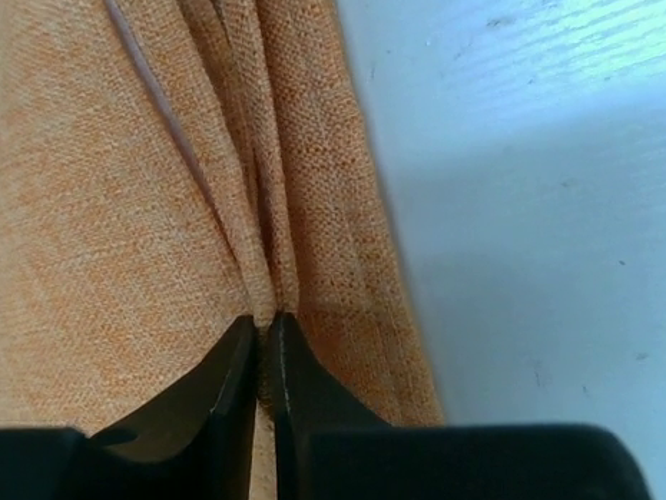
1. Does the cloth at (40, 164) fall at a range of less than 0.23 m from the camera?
Yes.
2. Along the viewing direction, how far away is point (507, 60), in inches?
I'd estimate 5.1 in.
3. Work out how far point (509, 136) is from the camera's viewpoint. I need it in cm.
13.3 cm from the camera.
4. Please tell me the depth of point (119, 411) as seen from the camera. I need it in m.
Approximately 0.183 m.
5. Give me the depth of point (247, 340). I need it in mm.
Around 120 mm.
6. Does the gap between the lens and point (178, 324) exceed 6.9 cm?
Yes.
